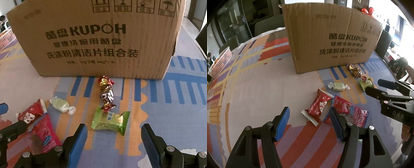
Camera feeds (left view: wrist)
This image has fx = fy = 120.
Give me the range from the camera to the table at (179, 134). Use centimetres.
11.7 cm

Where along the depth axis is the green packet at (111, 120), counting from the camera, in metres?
0.129 m

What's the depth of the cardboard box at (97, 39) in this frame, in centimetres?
13.1 cm

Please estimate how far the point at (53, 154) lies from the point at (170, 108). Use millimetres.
150 mm

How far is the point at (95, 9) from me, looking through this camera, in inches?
3.9 in

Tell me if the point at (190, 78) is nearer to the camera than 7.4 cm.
No

